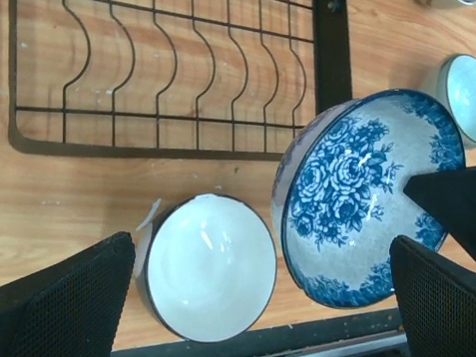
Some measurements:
> How far from the camera would you say the white bowl @ (205, 271) is? [m] Return JSON.
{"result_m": 0.370}
> Is the fingertip distance to the blue flowered bowl @ (384, 139) shorter than 0.31 metres? Return JSON.
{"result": true}
> what's the side-to-side gap from the fingers to the white bowl @ (205, 271)
[m] Return JSON. Count right as positive.
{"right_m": -0.049}
